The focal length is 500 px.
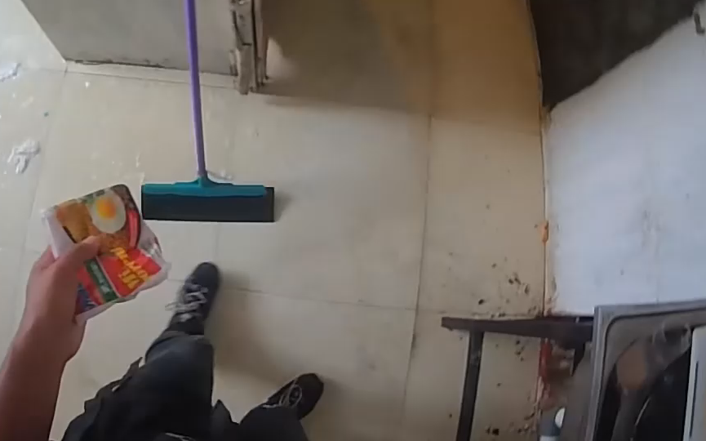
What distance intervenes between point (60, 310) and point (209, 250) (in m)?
1.007

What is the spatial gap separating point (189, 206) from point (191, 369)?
81.2 cm

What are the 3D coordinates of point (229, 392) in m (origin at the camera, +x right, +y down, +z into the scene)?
(-0.321, 0.481, 1.302)

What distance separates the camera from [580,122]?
1345 millimetres

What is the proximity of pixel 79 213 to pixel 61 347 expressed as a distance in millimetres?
136

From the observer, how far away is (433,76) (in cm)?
152.9

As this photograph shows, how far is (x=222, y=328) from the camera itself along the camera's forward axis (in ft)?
4.391

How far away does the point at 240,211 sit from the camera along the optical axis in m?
1.399

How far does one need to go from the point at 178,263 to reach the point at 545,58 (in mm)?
1336

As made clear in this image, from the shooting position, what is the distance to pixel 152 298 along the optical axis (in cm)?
127.9

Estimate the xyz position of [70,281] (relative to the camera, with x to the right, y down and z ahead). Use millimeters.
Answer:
(-249, 61, 397)

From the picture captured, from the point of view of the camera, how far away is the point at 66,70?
138.9 centimetres

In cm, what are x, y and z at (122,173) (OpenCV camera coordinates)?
(-68.8, -13.2, 138.6)

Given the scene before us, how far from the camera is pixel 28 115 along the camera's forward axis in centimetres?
135.5

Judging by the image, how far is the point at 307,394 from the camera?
1345 mm

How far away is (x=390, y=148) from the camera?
1.494 metres
